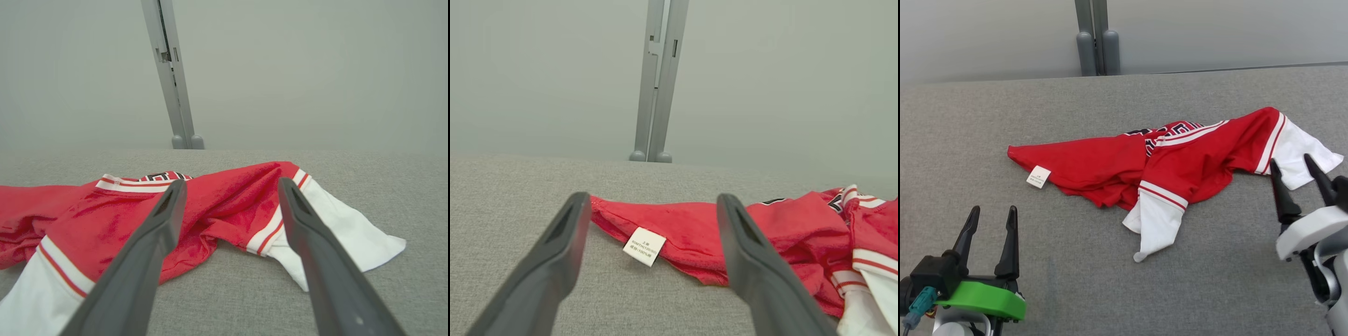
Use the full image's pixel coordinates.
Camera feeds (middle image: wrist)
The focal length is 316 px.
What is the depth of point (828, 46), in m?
0.709
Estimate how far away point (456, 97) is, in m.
0.672
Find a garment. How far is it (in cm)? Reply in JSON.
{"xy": [792, 235], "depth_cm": 23.9}
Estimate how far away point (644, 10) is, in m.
0.634
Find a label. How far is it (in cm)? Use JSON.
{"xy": [644, 245], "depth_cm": 25.0}
